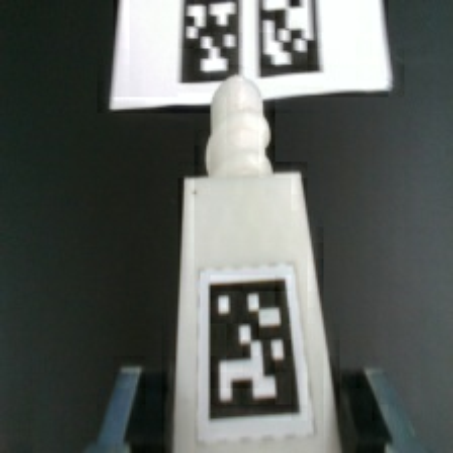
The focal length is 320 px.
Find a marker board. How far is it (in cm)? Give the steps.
Pixel: (152, 61)
Edges: (114, 55), (389, 55)
Apparent span = 389 − 114 = 275 px
True span ≈ 21.5 cm
Distance from the camera = focal length × true span ÷ apparent span = 320 × 21.5 ÷ 275 = 25.0 cm
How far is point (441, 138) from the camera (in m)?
0.230
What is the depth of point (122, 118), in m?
0.246
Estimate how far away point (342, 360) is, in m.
0.202
